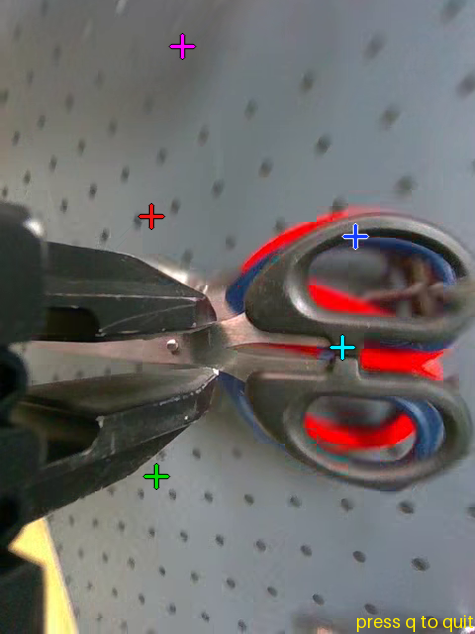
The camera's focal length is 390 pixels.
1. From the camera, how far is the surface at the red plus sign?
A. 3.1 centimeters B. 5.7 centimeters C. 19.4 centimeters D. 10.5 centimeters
C
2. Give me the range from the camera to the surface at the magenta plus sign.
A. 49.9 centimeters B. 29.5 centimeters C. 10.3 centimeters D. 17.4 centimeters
D
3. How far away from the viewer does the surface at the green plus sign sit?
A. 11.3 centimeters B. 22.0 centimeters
B
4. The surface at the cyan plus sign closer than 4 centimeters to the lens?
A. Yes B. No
B
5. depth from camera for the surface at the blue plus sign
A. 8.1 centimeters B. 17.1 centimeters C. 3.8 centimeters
A
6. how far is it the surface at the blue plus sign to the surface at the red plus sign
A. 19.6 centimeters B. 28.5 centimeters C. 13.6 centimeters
C
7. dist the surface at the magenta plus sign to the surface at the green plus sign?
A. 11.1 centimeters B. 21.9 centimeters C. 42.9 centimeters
B
